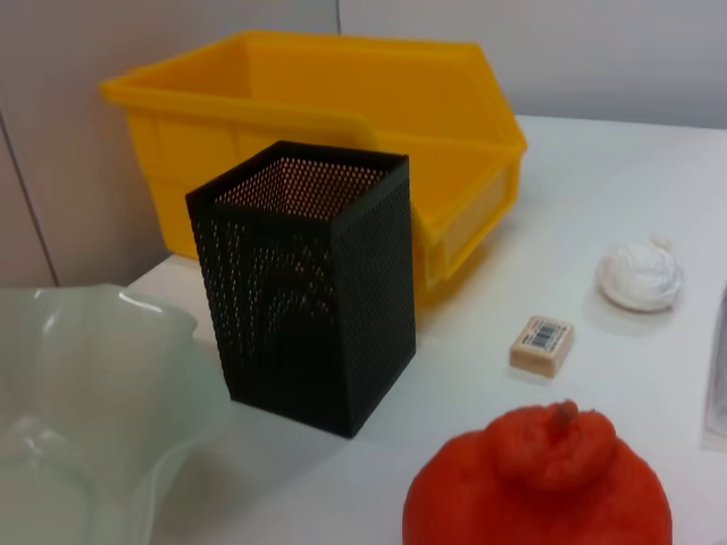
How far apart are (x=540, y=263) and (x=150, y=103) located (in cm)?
25.0

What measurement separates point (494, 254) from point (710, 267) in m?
0.124

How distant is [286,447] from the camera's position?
310mm

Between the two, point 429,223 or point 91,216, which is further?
point 91,216

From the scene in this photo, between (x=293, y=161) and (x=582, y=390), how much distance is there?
0.176 meters

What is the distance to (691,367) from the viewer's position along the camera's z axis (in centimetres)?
33.5

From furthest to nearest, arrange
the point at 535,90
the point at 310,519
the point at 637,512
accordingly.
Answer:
1. the point at 535,90
2. the point at 310,519
3. the point at 637,512

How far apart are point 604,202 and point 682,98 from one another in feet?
0.770

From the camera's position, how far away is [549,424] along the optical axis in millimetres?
208

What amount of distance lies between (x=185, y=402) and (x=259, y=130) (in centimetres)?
15.7

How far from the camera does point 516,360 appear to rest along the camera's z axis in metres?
0.343

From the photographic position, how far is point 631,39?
25.34 inches

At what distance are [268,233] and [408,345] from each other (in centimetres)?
11.1

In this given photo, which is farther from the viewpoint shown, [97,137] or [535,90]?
[535,90]

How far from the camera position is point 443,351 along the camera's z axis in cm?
36.2

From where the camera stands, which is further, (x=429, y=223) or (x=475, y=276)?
(x=475, y=276)

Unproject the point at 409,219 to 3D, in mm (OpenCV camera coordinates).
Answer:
(25, -26, 318)

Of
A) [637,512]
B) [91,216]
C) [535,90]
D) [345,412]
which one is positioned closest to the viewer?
[637,512]

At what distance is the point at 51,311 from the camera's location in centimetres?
34.2

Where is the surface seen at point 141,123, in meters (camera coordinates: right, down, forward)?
(-0.126, -0.090, 0.411)

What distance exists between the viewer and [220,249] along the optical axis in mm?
290

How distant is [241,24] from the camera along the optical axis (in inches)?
22.35

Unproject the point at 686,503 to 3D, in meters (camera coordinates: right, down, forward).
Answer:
(0.127, 0.088, 0.268)
